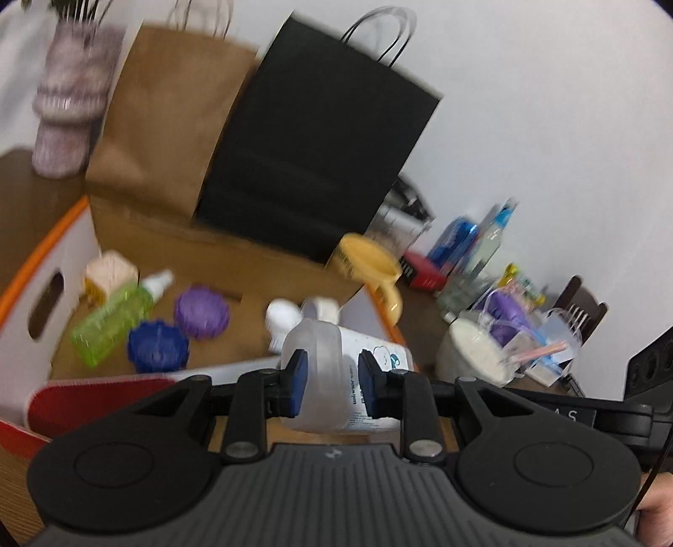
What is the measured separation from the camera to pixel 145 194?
1.313ft

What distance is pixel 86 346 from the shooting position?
0.175 meters

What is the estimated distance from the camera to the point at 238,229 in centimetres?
45.4

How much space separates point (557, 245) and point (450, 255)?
0.476 metres

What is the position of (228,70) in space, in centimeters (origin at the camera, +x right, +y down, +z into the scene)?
(-14.9, -29.4, 35.1)

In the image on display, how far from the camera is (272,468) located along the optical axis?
0.175ft

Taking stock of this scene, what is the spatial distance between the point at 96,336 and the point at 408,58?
58.7cm

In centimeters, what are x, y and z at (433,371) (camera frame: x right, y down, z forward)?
(14.0, 13.0, 42.2)

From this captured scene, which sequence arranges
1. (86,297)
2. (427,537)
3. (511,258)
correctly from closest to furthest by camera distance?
1. (427,537)
2. (86,297)
3. (511,258)

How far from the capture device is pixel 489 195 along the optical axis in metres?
0.652

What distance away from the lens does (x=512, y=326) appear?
0.508 m

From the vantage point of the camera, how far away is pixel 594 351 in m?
1.125

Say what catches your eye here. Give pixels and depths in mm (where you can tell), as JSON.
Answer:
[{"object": "green spray bottle", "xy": [114, 316], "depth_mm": 208}, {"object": "clear plastic bottle", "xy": [337, 370]}, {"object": "brown paper bag", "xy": [168, 122], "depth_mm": 366}, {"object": "blue lid", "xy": [158, 345], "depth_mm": 219}, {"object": "black paper bag", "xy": [320, 147], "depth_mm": 410}, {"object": "orange-rimmed cardboard box", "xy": [55, 240]}]

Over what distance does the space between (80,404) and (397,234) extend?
50.5cm

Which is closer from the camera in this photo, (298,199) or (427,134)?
(298,199)

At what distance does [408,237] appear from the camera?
544mm

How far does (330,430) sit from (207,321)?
0.173m

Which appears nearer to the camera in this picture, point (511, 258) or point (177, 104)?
point (177, 104)
